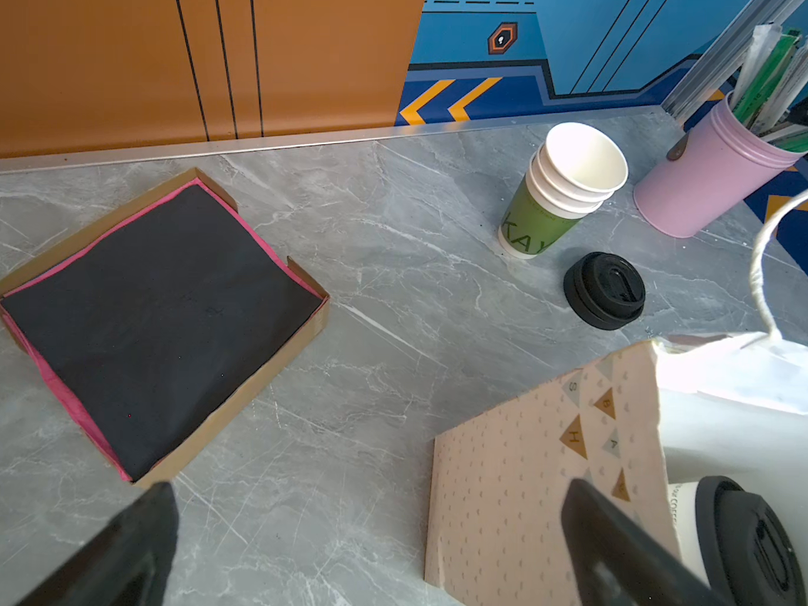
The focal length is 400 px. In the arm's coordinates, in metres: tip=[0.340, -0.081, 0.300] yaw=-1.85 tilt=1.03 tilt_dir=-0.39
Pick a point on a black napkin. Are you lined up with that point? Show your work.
Black napkin: pixel (163, 317)
Where the gripper would land if lowered straight down: (316, 530)
Gap right in the picture ≈ -0.149 m
Gap up in the picture ≈ 0.153 m
Picture right, in the arm's axes = (cos(yaw), sin(yaw)) = (cos(-1.85), sin(-1.85)) = (-0.276, -0.961)
Picture up, in the arm's axes = (-sin(yaw), cos(yaw)) = (0.961, -0.276)
Move = gap right · picture right + gap up · picture up = -0.149 · (-0.276, -0.961) + 0.153 · (0.961, -0.276) = (0.188, 0.101) m
Target = tip + move = (0.340, -0.081) + (0.188, 0.101) = (0.528, 0.020) m
Distance to move = √(0.188² + 0.101²) = 0.213 m
Lined up (within 0.02 m)? 0.213 ≥ 0.02, so no
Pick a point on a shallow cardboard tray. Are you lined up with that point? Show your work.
Shallow cardboard tray: pixel (242, 399)
Where the gripper would land if lowered straight down: (316, 530)
Gap right in the picture ≈ -0.072 m
Gap up in the picture ≈ 0.092 m
Picture right, in the arm's axes = (cos(yaw), sin(yaw)) = (cos(-1.85), sin(-1.85)) = (-0.276, -0.961)
Picture up, in the arm's axes = (-sin(yaw), cos(yaw)) = (0.961, -0.276)
Move = gap right · picture right + gap up · picture up = -0.072 · (-0.276, -0.961) + 0.092 · (0.961, -0.276) = (0.108, 0.044) m
Target = tip + move = (0.340, -0.081) + (0.108, 0.044) = (0.448, -0.037) m
Distance to move = √(0.108² + 0.044²) = 0.117 m
Lined up (within 0.02 m)? 0.117 ≥ 0.02, so no
